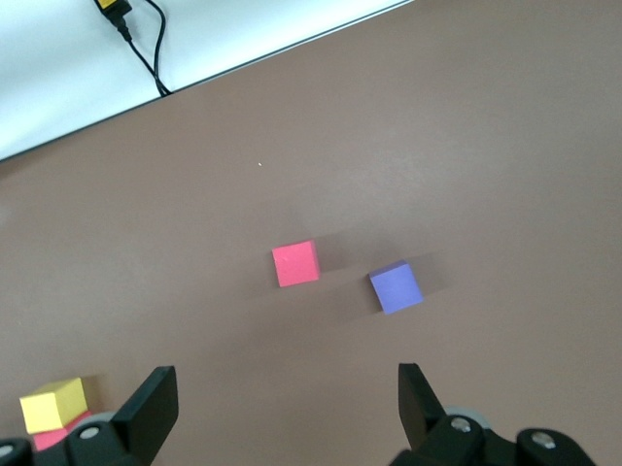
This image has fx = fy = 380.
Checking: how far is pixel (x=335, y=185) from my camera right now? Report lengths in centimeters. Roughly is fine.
About 61 cm.
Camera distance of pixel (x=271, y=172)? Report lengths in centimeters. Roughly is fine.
It's roughly 62 cm from the lens.
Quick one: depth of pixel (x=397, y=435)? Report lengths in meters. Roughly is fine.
Looks like 0.62 m.
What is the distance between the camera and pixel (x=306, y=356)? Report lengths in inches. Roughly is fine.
The camera is 25 in from pixel (x=306, y=356).
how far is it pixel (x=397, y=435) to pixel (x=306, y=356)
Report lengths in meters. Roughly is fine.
Estimated: 0.20 m.
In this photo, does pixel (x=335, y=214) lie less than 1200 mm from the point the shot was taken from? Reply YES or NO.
YES.
